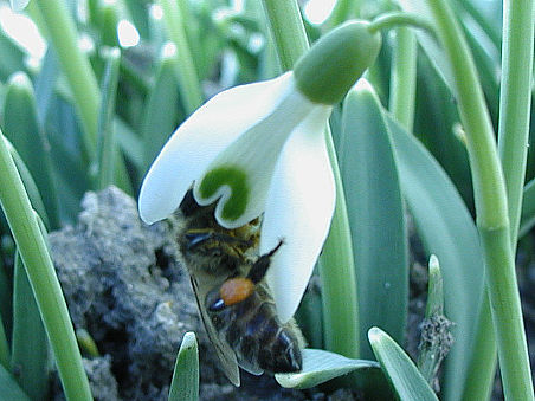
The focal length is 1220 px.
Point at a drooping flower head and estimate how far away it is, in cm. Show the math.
Pixel: (266, 159)
Endpoints: (226, 227), (354, 21)
Span in pixels = sqrt((354 - 226)^2 + (227 - 21)^2) = 243 px
Physical span: about 1.5 cm
Distance from the camera = focal length * physical span / span in pixels = 1220 * 1.5 / 243 = 7.5 cm
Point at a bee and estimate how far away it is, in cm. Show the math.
Pixel: (234, 293)
Endpoints: (189, 189), (272, 372)
Span in pixels = sqrt((272 - 189)^2 + (372 - 189)^2) = 201 px
Physical span: about 1.4 cm
Distance from the camera = focal length * physical span / span in pixels = 1220 * 1.4 / 201 = 8.5 cm
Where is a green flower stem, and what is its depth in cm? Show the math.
Pixel: (339, 275)
Endpoints: (329, 130), (343, 355)
Span in pixels = sqrt((343 - 329)^2 + (355 - 130)^2) = 225 px
Physical span: about 1.8 cm
Distance from the camera = focal length * physical span / span in pixels = 1220 * 1.8 / 225 = 9.8 cm
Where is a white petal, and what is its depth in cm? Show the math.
Pixel: (298, 213)
Endpoints: (282, 319), (317, 109)
Span in pixels = sqrt((317 - 282)^2 + (319 - 109)^2) = 213 px
Physical span: about 1.3 cm
Distance from the camera = focal length * physical span / span in pixels = 1220 * 1.3 / 213 = 7.4 cm
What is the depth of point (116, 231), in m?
0.113
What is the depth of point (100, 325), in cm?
11.1
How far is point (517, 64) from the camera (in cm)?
8.7
